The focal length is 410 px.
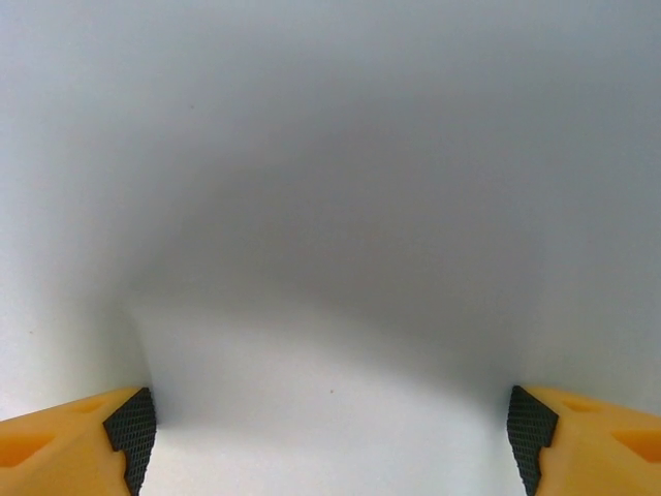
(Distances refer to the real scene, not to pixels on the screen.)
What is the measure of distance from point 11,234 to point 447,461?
10.8cm

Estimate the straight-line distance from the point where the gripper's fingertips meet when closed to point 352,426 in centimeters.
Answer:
0.7

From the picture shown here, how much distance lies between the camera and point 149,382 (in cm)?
9.1

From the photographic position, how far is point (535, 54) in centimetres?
6.8

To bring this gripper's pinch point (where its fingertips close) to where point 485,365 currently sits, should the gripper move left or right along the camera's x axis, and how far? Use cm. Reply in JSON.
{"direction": "right", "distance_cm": 3.3}

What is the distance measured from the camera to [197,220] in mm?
78

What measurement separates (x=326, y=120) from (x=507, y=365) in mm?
65

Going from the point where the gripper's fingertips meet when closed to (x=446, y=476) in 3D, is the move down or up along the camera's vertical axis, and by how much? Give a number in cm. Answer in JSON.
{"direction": "down", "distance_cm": 2.0}

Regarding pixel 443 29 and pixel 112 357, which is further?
pixel 112 357

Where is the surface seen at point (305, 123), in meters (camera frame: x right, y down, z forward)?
(-0.005, -0.023, 0.072)

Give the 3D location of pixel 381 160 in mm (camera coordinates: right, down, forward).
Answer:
(9, -17, 74)

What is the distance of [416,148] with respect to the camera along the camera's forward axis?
74mm

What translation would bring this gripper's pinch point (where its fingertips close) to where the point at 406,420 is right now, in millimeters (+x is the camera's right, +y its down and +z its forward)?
(17, 4, 1)

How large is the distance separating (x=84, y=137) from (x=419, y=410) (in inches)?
3.51

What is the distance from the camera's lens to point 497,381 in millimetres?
90

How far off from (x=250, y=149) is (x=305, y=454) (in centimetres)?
7.2

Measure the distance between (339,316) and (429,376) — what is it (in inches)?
0.98

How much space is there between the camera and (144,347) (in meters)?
0.09

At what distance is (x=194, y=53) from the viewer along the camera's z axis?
69 millimetres

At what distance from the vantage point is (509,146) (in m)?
0.07

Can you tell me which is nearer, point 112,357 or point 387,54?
point 387,54

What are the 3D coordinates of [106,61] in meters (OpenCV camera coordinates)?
(-0.039, -0.033, 0.069)

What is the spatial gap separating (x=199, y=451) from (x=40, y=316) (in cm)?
4.7

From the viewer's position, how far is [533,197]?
0.08m
